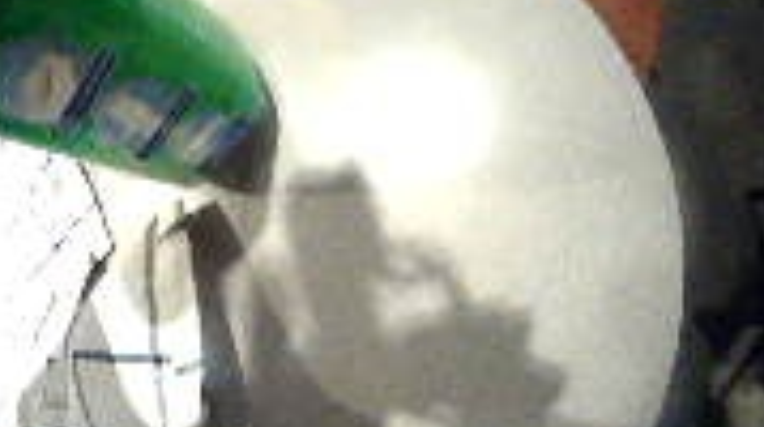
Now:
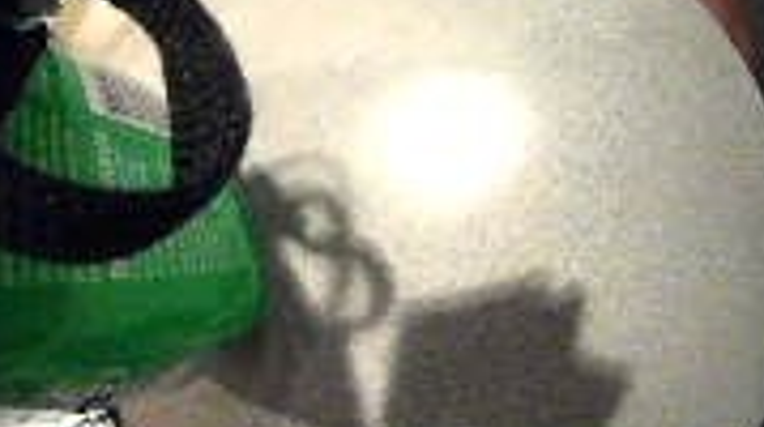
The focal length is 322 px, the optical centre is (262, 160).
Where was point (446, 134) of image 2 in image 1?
out of view
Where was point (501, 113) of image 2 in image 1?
out of view
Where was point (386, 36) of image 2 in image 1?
out of view
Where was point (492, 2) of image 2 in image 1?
out of view
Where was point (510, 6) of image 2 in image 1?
out of view
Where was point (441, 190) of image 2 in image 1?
out of view
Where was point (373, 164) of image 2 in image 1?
out of view
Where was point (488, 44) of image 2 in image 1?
out of view
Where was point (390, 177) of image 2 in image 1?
out of view
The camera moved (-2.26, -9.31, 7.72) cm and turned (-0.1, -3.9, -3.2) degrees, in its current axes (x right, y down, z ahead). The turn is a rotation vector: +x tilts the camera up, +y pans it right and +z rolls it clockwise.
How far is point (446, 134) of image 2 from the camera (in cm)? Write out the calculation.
In image 1: out of view, so can't triangulate
Estimated depth ≈ 8.1 cm
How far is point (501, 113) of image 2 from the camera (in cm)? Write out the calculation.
In image 1: out of view, so can't triangulate
Estimated depth ≈ 7.4 cm
